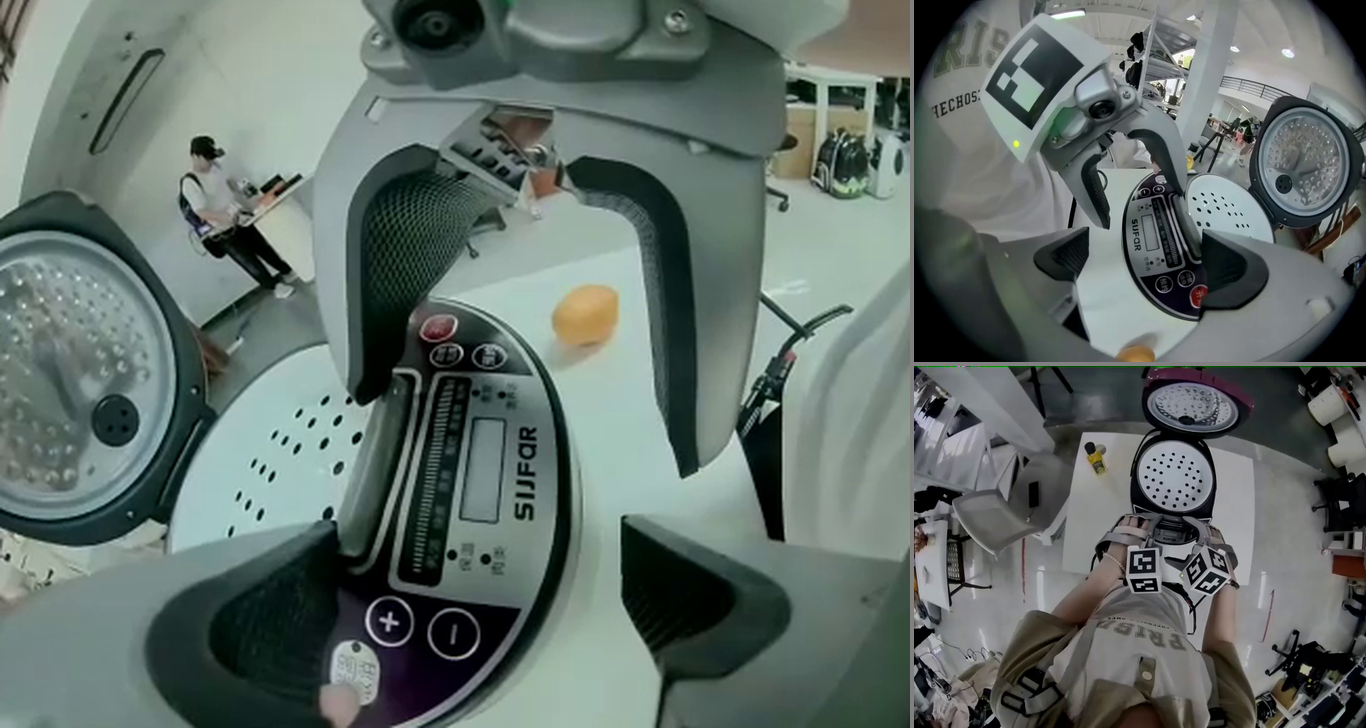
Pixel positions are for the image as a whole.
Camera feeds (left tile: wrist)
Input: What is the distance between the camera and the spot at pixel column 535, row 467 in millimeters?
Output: 108 millimetres
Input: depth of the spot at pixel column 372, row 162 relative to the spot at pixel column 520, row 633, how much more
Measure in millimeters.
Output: 24 millimetres
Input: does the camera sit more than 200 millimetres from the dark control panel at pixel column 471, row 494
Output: no
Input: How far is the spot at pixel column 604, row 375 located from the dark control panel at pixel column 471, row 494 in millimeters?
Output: 293 millimetres
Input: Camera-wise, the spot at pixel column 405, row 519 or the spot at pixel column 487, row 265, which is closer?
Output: the spot at pixel column 405, row 519
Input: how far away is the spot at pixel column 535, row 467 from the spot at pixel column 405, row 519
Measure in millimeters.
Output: 49 millimetres
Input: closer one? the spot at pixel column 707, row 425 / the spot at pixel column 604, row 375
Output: the spot at pixel column 707, row 425
